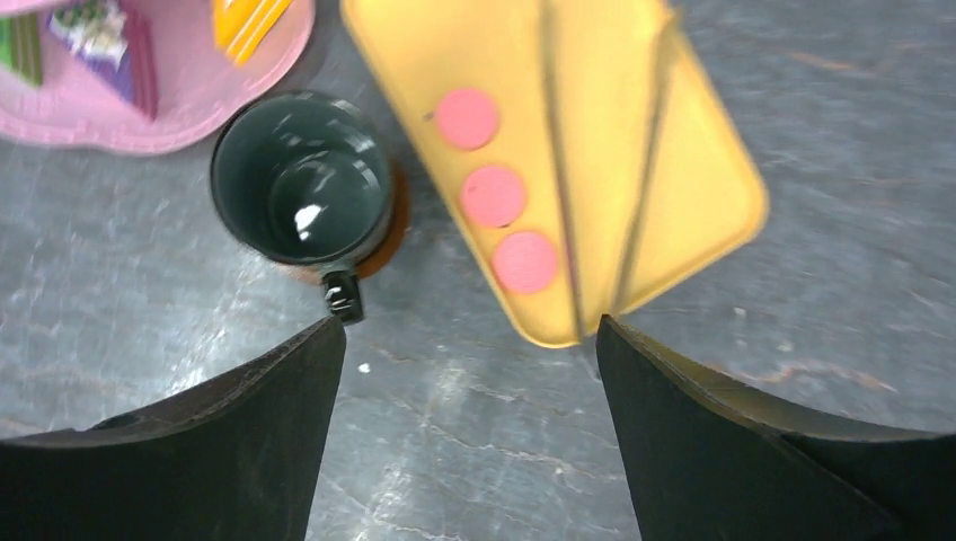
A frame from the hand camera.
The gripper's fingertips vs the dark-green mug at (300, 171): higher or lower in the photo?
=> lower
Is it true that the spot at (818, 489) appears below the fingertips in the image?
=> yes
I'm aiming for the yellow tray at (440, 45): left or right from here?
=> left
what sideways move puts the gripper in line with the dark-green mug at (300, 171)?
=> left by 4.4 inches
